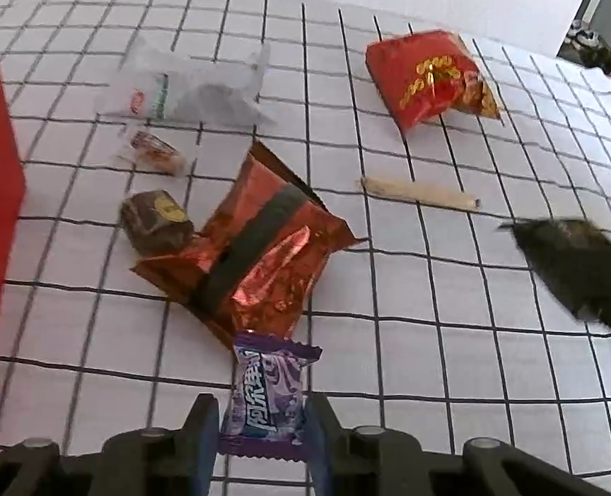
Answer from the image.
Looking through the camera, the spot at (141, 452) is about 0.09 metres away.
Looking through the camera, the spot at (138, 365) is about 0.25 metres away.
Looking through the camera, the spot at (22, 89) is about 0.36 metres away.
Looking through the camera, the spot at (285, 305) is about 0.26 metres away.
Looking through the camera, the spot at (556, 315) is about 0.32 metres away.
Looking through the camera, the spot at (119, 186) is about 0.31 metres away.
